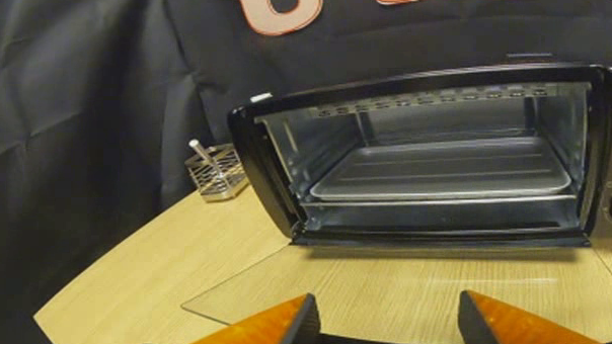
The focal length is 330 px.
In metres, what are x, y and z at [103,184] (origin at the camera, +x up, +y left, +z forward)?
(-0.036, 0.683, 0.953)

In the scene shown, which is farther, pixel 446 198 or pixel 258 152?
pixel 258 152

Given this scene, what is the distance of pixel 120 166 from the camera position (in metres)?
0.994

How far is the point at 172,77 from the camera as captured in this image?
1.060 metres

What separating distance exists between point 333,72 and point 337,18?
0.526 ft

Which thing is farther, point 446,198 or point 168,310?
point 168,310

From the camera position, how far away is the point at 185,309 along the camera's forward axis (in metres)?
0.343

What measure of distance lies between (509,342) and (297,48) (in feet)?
2.863

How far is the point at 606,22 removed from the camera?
0.398 metres

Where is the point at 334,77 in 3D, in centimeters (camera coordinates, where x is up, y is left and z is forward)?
(27.9, -6.5, 82.0)

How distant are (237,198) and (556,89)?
0.600 m

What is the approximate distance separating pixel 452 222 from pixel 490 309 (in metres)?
0.176

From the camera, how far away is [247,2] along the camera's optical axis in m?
0.818

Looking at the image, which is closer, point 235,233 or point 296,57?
point 235,233

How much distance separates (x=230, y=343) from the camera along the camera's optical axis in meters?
0.103

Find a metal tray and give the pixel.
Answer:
[440, 171]

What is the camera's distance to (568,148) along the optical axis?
8.57 inches

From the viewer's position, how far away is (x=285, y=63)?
0.873 metres
